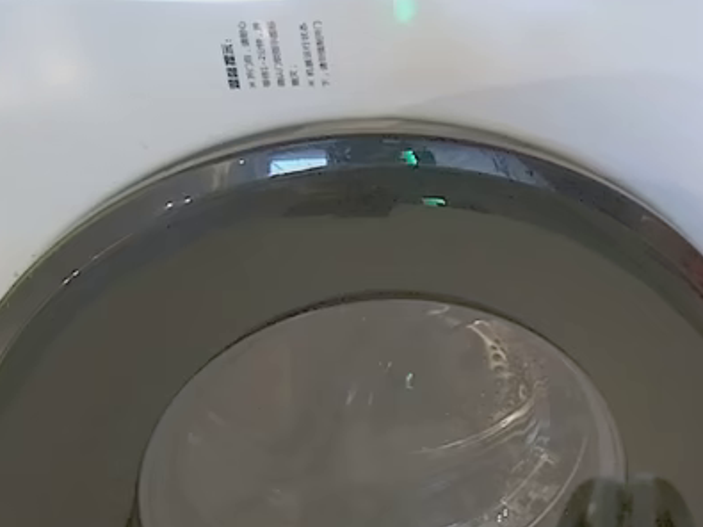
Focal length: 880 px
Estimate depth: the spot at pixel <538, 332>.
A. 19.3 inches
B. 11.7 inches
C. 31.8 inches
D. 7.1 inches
A.
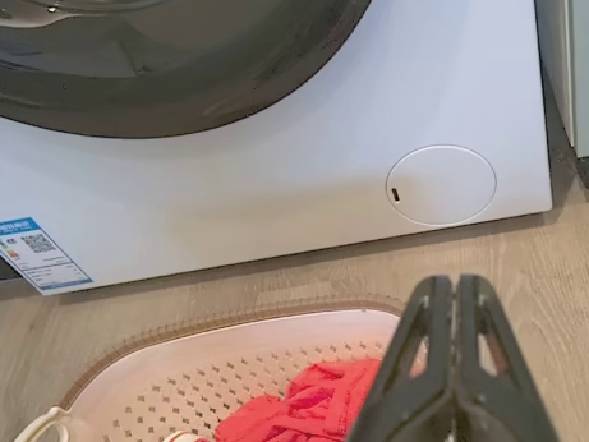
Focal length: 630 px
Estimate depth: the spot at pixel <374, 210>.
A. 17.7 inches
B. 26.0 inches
B.
